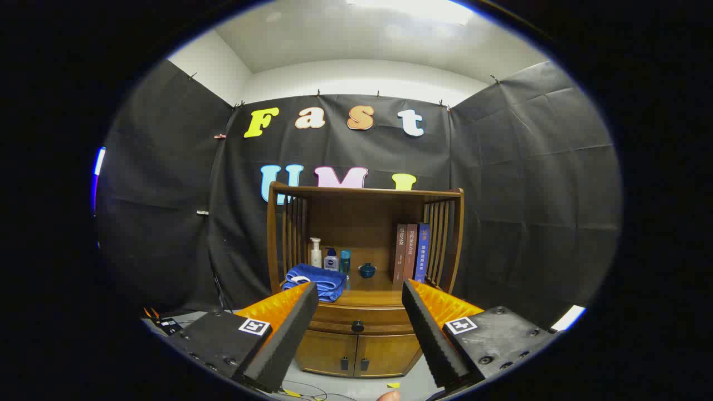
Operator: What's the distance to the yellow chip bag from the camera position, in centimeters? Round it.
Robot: Not in the image.
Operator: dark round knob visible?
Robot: Yes.
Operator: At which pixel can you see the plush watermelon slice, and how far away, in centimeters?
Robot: No plush watermelon slice in view.
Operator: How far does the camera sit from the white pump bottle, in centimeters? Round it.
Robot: 68 cm.
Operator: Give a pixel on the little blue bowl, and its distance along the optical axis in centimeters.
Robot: (367, 270), 68 cm
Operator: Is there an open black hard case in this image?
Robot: No.
